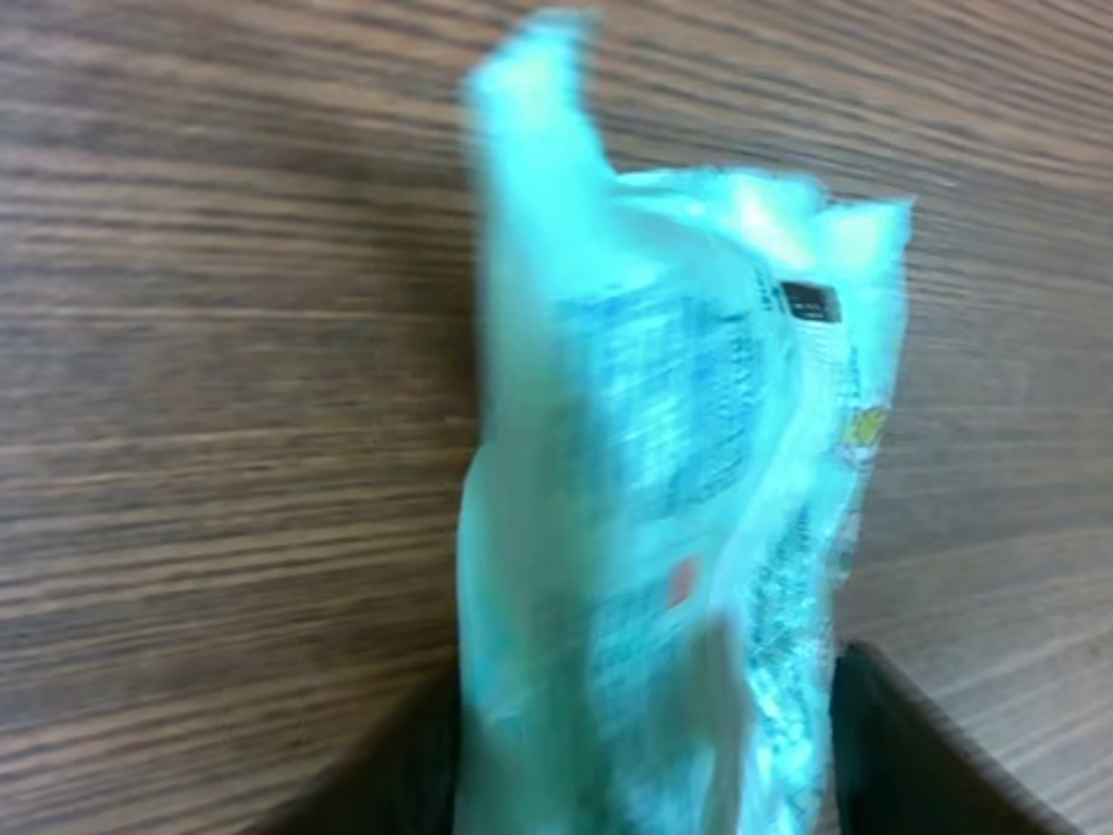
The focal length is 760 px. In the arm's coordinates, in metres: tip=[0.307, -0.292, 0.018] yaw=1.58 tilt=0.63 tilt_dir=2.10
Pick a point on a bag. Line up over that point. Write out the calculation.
Bag: at (692, 298)
Going straight down, the gripper lands at: (564, 606)
Offset right in the picture ≈ 0.007 m
Offset up in the picture ≈ 0.049 m
Picture right, in the arm's axes = (cos(yaw), sin(yaw)) = (cos(1.58), sin(1.58)) = (-0.009, 1.000)
Picture up, in the arm's axes = (-sin(yaw), cos(yaw)) = (-1.000, -0.009)
Move = offset right × picture right + offset up × picture up = 0.007 × (-0.009, 1.000) + 0.049 × (-1.000, -0.009) = (-0.049, 0.007) m
Target = tip + move = (0.307, -0.292) + (-0.049, 0.007) = (0.258, -0.285) m
Length of the move = √((-0.049)² + 0.007²) = 0.049 m
Lined up before the move (within 0.02 m)? 0.049 ≥ 0.02, so no
